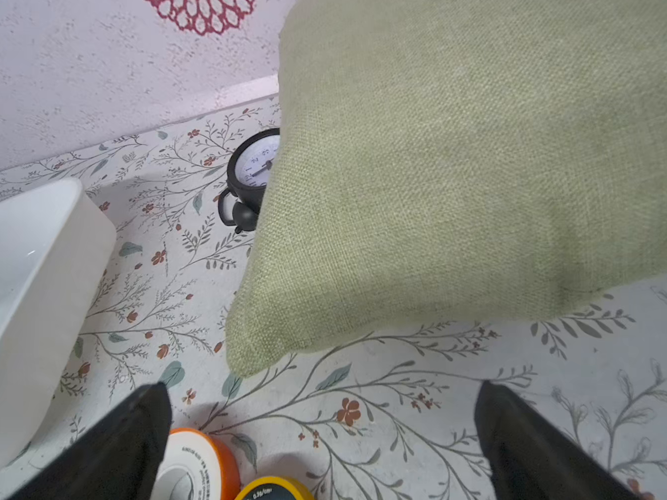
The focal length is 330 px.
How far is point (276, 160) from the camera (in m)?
0.212
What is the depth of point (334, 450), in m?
0.214
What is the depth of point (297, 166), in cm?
19.5
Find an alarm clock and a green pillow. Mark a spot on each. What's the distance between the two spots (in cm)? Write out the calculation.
Alarm clock: at (251, 160), depth ≈ 35.3 cm
Green pillow: at (543, 86), depth ≈ 16.4 cm
Difference in the image plane ≈ 18.3 cm
Depth difference = 35.3 − 16.4 = 18.9 cm
Straight-line distance = √(difference in the image plane² + depth difference²) = √(18.3² + 18.9²) = 26.3 cm
